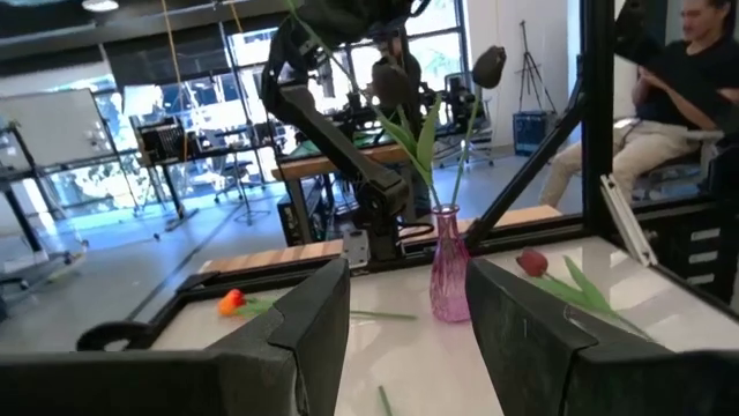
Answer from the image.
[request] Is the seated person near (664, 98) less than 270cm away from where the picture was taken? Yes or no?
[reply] yes
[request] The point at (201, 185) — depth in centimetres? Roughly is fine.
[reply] ~452cm
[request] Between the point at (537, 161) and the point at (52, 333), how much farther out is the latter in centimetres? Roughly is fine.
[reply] ~176cm
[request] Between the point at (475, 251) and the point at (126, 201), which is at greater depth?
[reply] the point at (126, 201)
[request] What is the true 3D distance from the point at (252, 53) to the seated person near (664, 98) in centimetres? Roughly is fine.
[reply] ~377cm
